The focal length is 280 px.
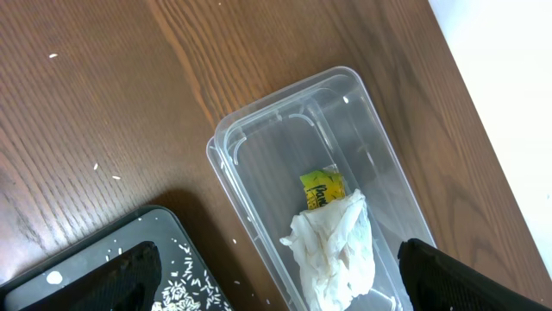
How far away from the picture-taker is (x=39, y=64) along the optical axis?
0.869 feet

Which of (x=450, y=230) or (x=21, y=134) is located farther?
(x=450, y=230)

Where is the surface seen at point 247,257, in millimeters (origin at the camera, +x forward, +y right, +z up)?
(310, -34, -112)

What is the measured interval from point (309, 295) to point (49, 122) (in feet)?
1.044

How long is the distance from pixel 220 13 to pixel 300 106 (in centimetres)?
13.8

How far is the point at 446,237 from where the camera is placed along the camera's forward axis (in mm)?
389

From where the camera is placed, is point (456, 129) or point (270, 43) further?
point (456, 129)

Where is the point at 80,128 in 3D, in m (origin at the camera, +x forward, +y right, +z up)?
(0.272, -0.193, 0.028)

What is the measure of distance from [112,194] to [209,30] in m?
0.201

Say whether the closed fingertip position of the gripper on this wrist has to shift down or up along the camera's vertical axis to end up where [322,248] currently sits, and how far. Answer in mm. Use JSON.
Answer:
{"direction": "down", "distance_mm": 63}

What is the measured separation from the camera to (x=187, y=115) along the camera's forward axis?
0.983 ft

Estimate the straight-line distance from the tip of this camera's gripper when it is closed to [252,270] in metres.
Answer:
0.237

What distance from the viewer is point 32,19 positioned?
26.5 cm

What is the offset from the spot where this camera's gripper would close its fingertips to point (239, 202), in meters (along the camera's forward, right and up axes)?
(0.214, -0.041, -0.017)

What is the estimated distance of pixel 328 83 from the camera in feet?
0.818

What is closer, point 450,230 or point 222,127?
point 222,127

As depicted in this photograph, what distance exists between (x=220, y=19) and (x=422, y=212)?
0.354 metres

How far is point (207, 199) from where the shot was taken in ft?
0.989

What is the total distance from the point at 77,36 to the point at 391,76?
365 mm

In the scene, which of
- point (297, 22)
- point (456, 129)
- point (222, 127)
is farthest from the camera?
point (456, 129)

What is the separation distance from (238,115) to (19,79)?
0.729ft

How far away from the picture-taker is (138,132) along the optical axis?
0.286m

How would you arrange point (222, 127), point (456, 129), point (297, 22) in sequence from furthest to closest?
1. point (456, 129)
2. point (297, 22)
3. point (222, 127)

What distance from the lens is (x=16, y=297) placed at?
25.1cm

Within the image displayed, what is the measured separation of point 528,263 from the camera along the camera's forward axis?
0.428m

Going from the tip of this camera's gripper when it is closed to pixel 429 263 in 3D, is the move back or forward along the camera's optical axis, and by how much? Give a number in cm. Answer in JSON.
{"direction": "back", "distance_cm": 2.0}

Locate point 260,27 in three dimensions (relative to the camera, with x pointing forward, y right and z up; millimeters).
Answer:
(326, -20, 151)
